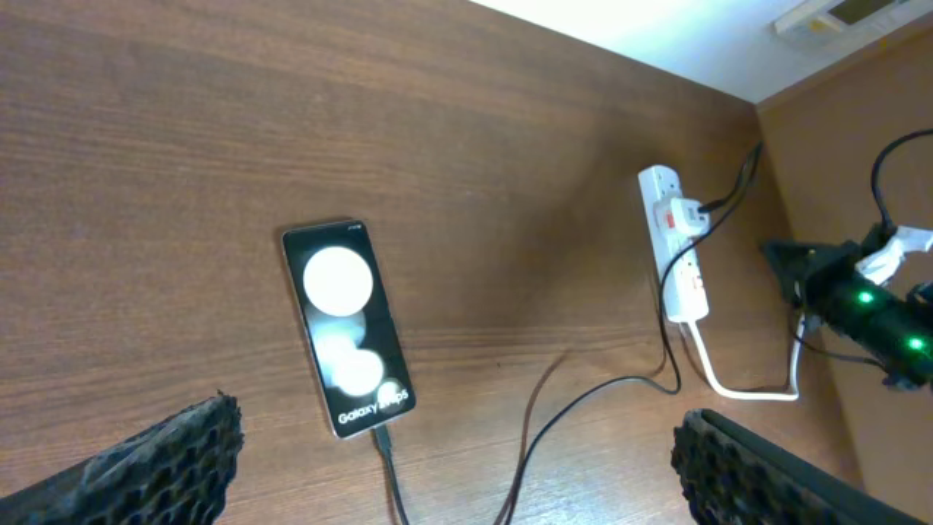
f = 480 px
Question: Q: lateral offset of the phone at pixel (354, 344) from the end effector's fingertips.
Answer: Should be 0.089 meters left.

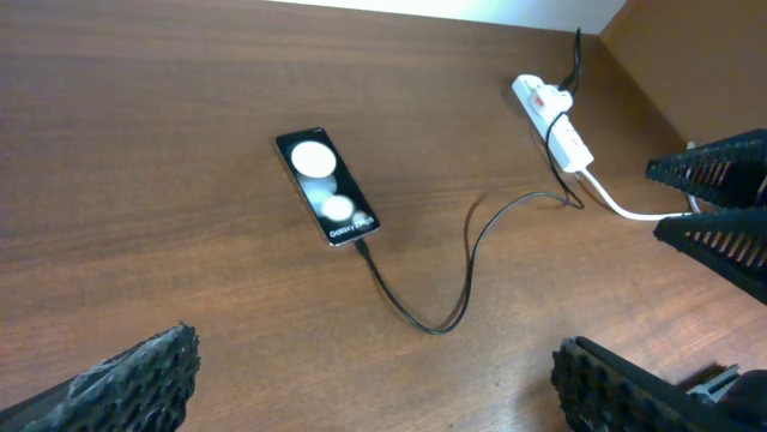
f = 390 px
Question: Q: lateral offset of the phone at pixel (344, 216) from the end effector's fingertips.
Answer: Should be 0.047 meters left.

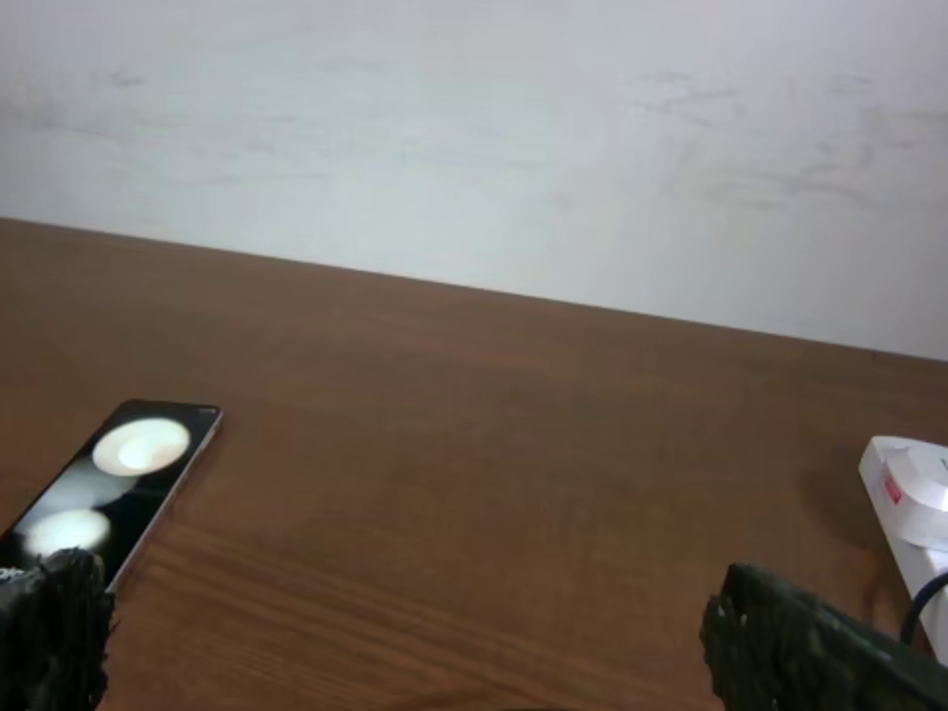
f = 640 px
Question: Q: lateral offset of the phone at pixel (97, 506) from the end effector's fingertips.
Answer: Should be 0.174 meters left.

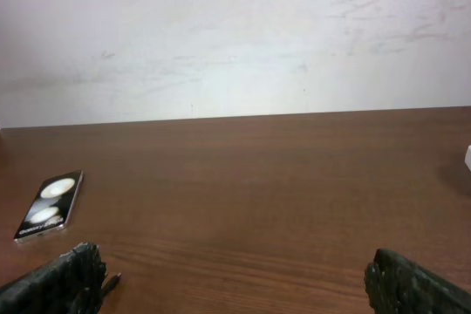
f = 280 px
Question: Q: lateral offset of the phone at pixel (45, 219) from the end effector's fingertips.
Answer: Should be 0.289 meters left.

